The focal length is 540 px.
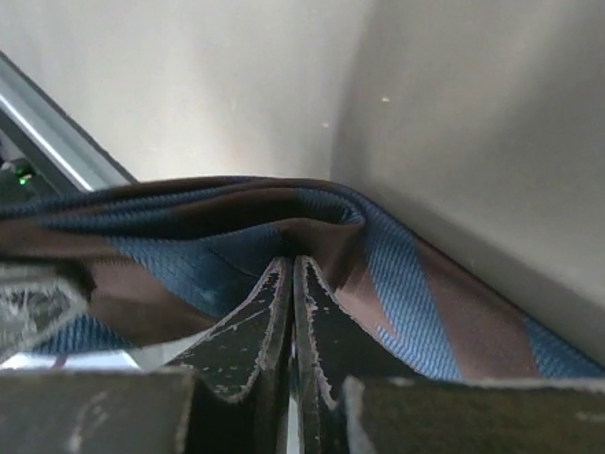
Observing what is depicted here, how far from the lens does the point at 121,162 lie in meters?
0.255

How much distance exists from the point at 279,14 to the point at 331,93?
0.086 feet

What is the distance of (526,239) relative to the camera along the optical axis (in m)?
0.122

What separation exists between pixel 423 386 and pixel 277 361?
5.2 cm

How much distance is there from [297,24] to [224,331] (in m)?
0.087

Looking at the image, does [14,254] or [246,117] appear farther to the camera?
[246,117]

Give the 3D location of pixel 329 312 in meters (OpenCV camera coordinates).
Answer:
(0.005, 0.016, 0.103)

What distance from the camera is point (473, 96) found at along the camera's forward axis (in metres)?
0.115

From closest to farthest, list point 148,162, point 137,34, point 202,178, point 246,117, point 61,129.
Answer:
point 202,178
point 246,117
point 137,34
point 148,162
point 61,129

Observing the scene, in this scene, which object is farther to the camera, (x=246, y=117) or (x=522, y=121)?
(x=246, y=117)

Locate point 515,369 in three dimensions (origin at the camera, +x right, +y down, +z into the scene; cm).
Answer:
(4.9, 3.3, 12.6)

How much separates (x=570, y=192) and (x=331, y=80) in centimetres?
6.6

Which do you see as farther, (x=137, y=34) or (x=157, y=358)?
(x=157, y=358)

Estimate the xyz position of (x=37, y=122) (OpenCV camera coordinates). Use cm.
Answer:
(-15.7, -6.2, 31.5)

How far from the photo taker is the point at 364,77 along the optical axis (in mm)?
134

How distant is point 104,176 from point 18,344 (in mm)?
170

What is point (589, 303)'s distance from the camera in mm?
118

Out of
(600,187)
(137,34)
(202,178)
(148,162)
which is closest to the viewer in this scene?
(600,187)

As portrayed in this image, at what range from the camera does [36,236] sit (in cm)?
11.5

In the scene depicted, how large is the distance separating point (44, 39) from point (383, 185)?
0.659ft

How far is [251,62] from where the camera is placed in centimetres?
16.0

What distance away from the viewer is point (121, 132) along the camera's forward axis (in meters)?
0.242

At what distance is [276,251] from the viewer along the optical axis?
0.136 metres
